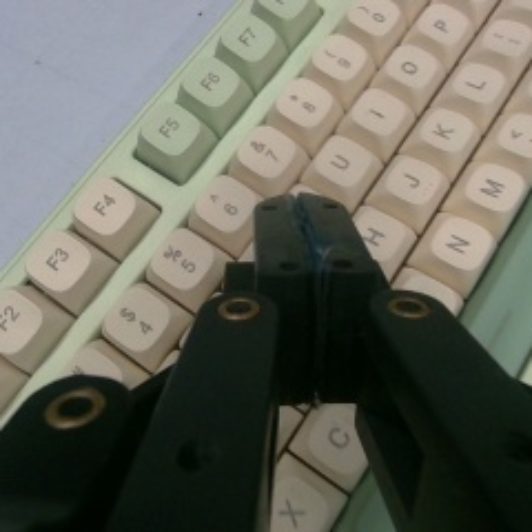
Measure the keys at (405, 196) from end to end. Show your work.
Real size ≈ 1.7 cm
Edge pixels: (394, 216), (426, 163)
Size in the image = √((426 - 394)² + (216 - 163)²) = 62 px
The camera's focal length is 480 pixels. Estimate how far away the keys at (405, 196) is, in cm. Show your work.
Depth = focal length · real size / size in the image = 480 · 1.7 / 62 = 13.2 cm
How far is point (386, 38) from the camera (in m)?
0.14
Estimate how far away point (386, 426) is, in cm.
7.8
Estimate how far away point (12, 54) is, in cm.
21.0
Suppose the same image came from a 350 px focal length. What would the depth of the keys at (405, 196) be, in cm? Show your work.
Depth = focal length · real size / size in the image = 350 · 1.7 / 62 = 9.6 cm
